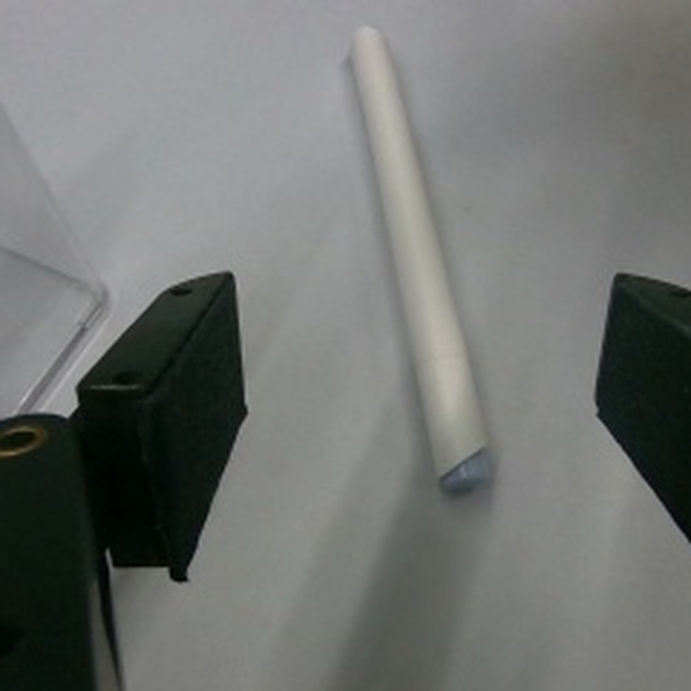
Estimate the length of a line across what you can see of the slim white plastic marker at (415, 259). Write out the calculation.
Physical span ~ 1.3 cm
Edges: (391, 264), (442, 254)
Span in the image = sqrt((442 - 391)**2 + (264 - 254)**2) = 52 px
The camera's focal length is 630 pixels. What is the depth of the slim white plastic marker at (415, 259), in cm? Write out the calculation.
Distance from the camera = focal length * physical span / span in the image = 630 * 1.3 / 52 = 15.8 cm
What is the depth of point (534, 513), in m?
0.140
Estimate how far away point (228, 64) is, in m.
0.205
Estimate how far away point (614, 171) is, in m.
0.190
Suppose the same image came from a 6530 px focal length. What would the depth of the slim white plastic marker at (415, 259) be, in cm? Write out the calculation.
Distance from the camera = focal length * physical span / span in the image = 6530 * 1.3 / 52 = 163.2 cm
